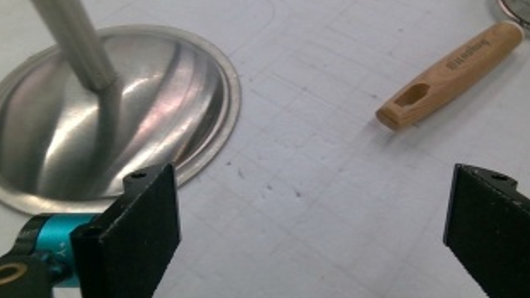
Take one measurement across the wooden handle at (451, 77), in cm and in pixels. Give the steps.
True size ≈ 2.0 cm
Edges: (439, 60), (461, 91)
Size in pixels = √((461 − 439)² + (91 − 60)²) = 38 px
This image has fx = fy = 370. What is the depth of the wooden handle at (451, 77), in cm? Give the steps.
Distance from the camera = focal length × true size ÷ size in pixels = 370 × 2.0 ÷ 38 = 19.5 cm
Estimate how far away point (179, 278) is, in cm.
15.6
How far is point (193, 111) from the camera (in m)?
0.205
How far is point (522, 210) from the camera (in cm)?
7.5
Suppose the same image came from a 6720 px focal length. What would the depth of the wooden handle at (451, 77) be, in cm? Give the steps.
Distance from the camera = focal length × true size ÷ size in pixels = 6720 × 2.0 ÷ 38 = 353.7 cm
